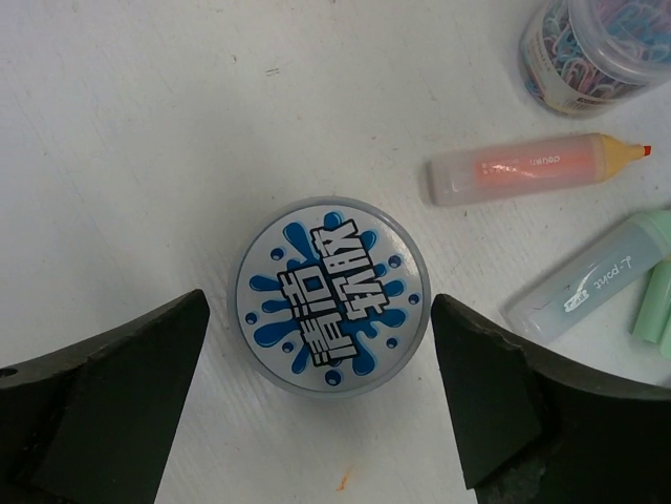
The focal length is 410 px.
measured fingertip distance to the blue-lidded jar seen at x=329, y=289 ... 24 millimeters
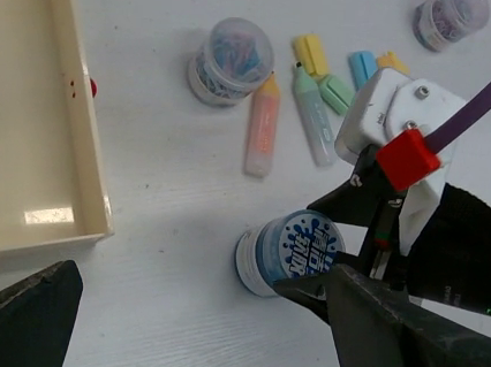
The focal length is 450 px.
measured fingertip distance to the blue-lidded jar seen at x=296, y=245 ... 192 millimeters
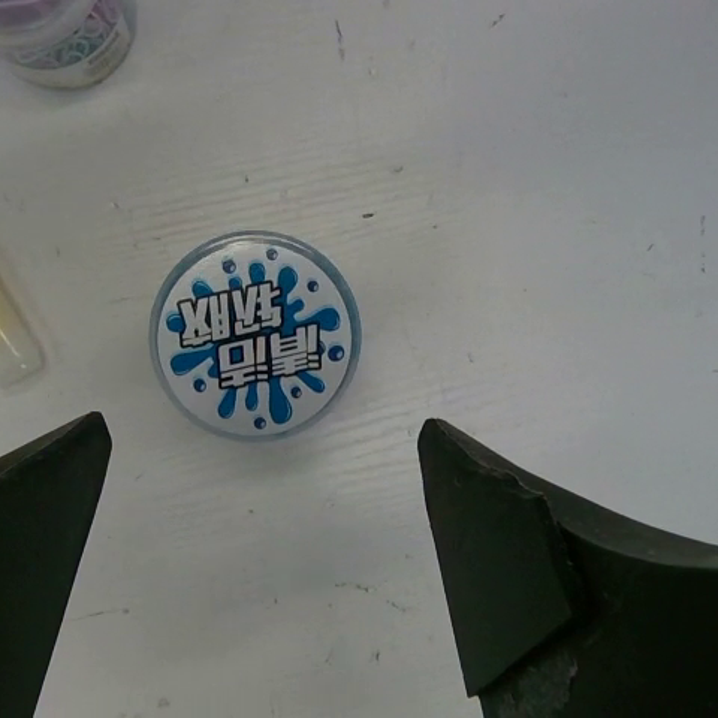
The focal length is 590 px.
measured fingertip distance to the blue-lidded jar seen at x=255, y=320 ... 39 millimeters
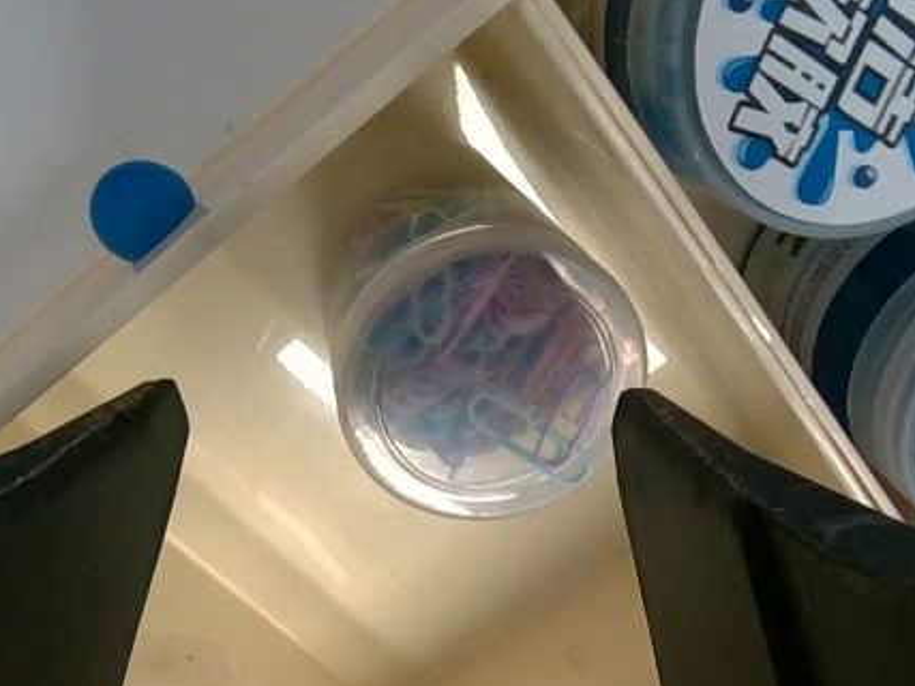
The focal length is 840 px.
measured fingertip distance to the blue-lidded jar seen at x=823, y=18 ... 92 millimeters
